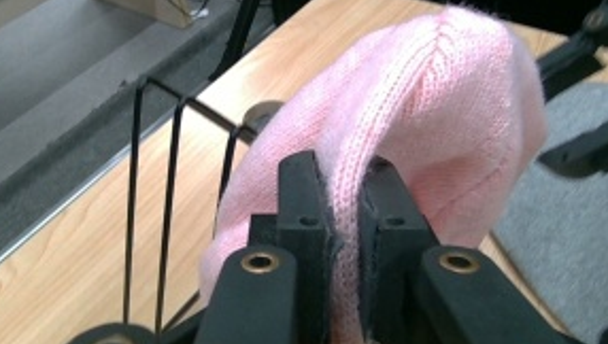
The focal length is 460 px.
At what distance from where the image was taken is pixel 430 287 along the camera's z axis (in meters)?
0.069

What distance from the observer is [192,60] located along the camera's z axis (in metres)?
1.487

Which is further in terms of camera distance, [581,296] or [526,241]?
[526,241]

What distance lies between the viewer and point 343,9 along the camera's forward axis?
1.785 feet

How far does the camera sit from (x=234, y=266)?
71mm

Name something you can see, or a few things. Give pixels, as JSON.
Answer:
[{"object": "pink knit", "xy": [441, 100]}]

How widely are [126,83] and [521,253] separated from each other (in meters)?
1.366

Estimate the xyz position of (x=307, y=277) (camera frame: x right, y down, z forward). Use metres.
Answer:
(0.000, 0.018, 0.081)

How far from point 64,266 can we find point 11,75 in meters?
1.470

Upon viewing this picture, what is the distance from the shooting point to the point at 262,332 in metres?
0.058

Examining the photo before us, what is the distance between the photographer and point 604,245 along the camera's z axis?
1.058ft

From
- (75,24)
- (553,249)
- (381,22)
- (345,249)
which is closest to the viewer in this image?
(345,249)

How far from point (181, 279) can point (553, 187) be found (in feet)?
0.938

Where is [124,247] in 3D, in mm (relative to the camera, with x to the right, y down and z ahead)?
(-140, 59, 355)

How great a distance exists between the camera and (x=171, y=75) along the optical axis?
56.90 inches

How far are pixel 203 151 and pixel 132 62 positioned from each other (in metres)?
1.238

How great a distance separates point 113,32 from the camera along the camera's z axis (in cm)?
163.1
